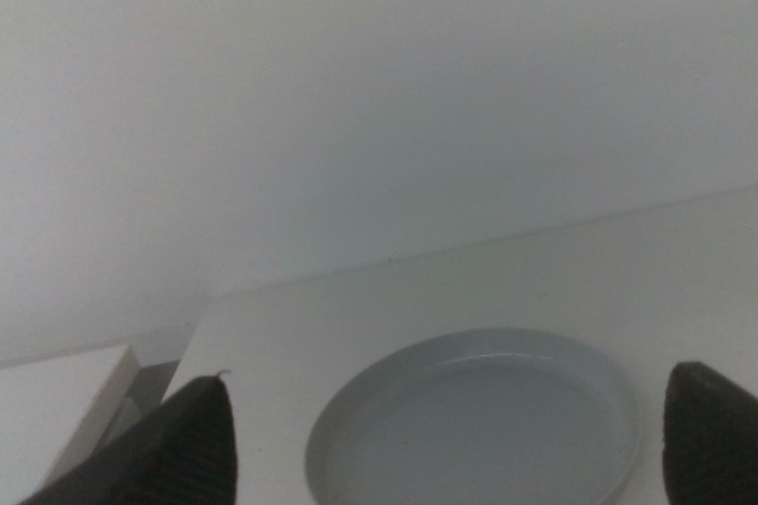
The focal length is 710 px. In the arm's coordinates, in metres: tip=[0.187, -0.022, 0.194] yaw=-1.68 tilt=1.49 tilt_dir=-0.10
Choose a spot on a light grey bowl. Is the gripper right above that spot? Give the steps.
Light grey bowl: pixel (480, 430)
Where the gripper would land: below the image
Error right in the image ~ -0.003 m
Error up in the image ~ 0.232 m
Image right, in the arm's axes = (cos(yaw), sin(yaw)) = (cos(-1.68), sin(-1.68)) = (-0.109, -0.994)
Image up, in the arm's axes = (-sin(yaw), cos(yaw)) = (0.994, -0.109)
Move = error right * image right + error up * image up = -0.003 * (-0.109, -0.994) + 0.232 * (0.994, -0.109) = (0.231, -0.022) m
New position = tip + move = (0.187, -0.022) + (0.231, -0.022) = (0.418, -0.044) m
Length of the move = sqrt(0.231**2 + (-0.022)**2) = 0.232 m
Lined up (within 0.02 m)? 0.232 >= 0.02, so no
